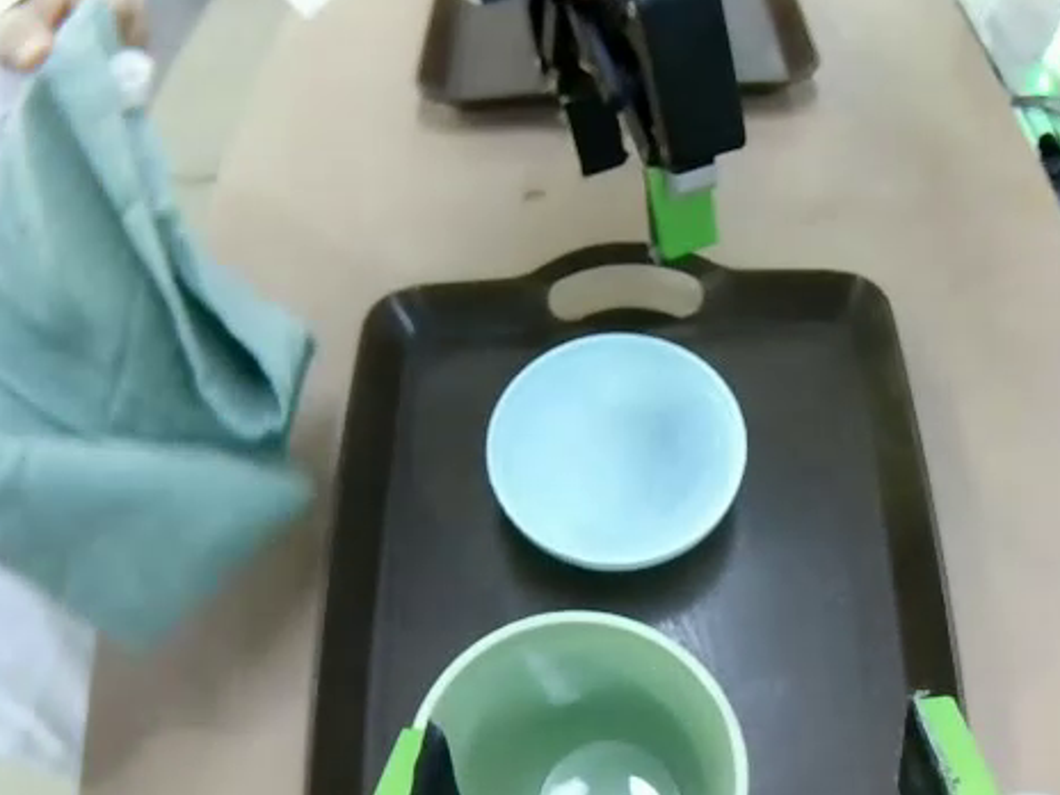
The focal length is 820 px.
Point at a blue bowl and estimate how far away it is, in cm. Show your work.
Location: (615, 437)
Opposite edges: (487, 452), (745, 452)
Apparent span = 745 - 487 = 258 px
Actual span ≈ 11.3 cm
Depth = focal length · actual span / apparent span = 820 · 11.3 / 258 = 35.9 cm
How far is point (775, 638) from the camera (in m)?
0.371
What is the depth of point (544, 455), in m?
0.366
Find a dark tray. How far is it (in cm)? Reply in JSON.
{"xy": [809, 601], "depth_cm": 37.9}
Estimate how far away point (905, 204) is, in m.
0.494
